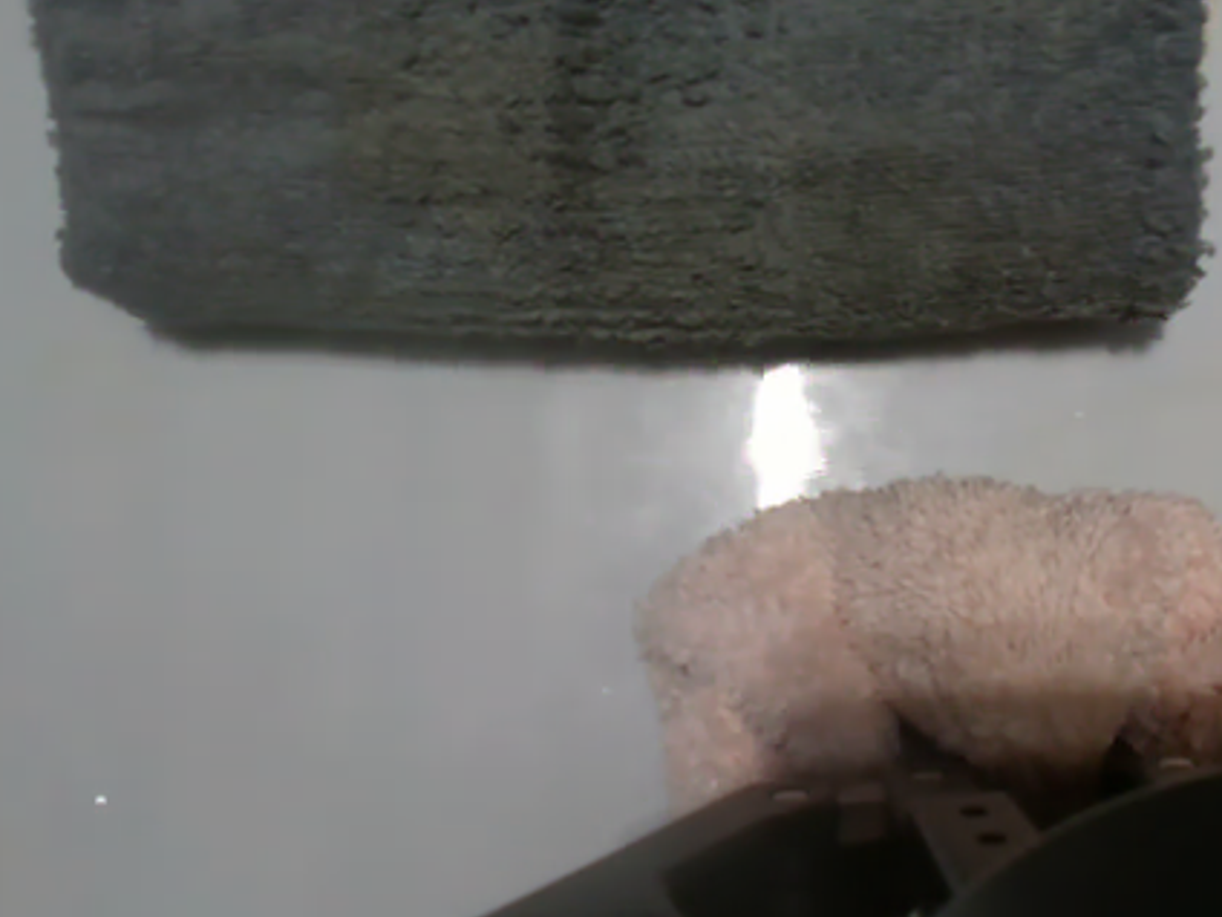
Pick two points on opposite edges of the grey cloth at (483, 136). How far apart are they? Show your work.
Physical size: about 18.3 cm
Edge pixels: (56, 136), (1197, 136)
Size in the image = 1197 - 56 = 1141 px
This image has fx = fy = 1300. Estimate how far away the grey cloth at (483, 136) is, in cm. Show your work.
Depth = focal length * physical size / size in the image = 1300 * 18.3 / 1141 = 20.9 cm
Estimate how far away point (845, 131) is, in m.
0.208
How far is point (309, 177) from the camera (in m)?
0.209
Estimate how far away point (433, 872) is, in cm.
23.7
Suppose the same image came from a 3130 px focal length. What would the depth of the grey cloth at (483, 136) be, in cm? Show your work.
Depth = focal length * physical size / size in the image = 3130 * 18.3 / 1141 = 50.2 cm
